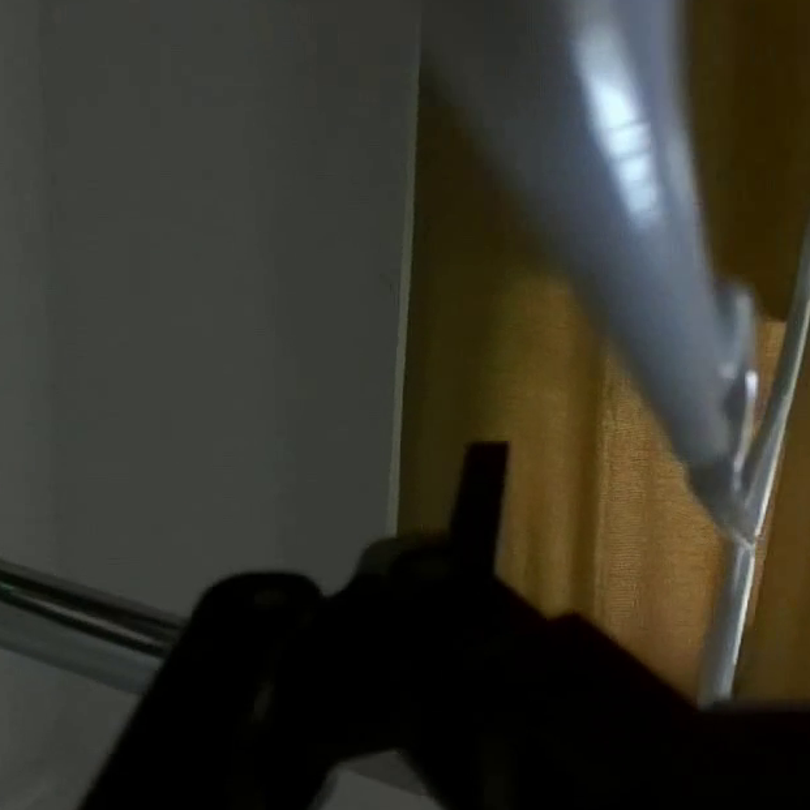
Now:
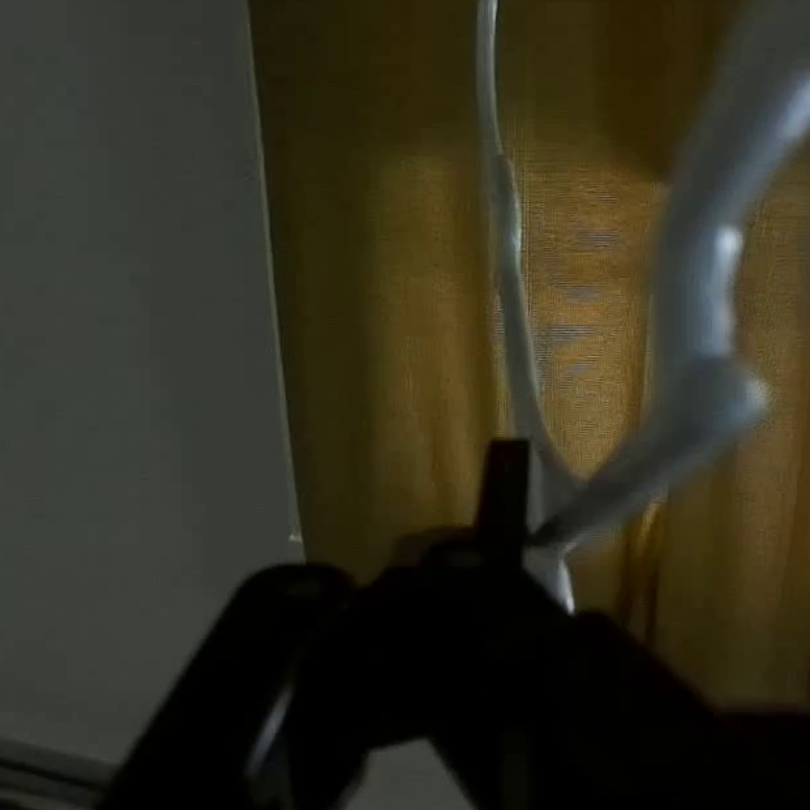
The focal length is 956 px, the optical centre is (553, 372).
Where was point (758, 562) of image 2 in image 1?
out of view
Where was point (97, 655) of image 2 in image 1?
hidden
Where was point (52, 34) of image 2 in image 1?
[235, 149]
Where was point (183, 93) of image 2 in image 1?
[341, 207]
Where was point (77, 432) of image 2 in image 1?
[195, 506]
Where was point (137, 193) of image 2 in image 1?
[286, 292]
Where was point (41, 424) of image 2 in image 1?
[163, 495]
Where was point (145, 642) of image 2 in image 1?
hidden
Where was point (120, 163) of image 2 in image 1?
[275, 264]
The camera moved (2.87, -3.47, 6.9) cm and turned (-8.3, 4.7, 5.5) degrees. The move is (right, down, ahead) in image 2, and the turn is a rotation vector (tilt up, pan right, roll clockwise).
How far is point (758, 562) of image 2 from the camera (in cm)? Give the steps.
Match in image 1: out of view, so can't triangulate
Depth by eye: about 107.0 cm
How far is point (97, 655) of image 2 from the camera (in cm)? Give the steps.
Match in image 1: hidden, so can't triangulate
Depth by eye: about 166.1 cm
